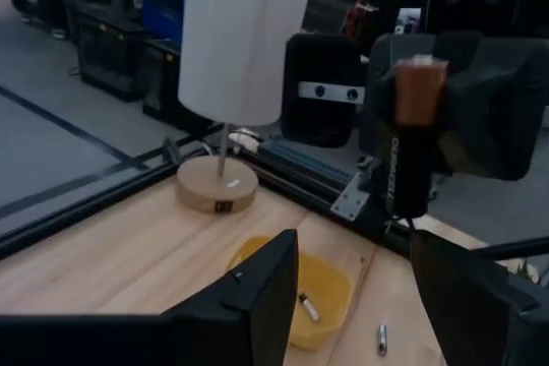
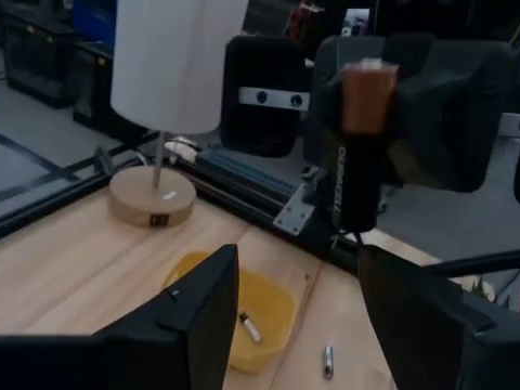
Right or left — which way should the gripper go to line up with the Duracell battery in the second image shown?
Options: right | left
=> right
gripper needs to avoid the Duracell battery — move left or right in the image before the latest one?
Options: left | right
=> left
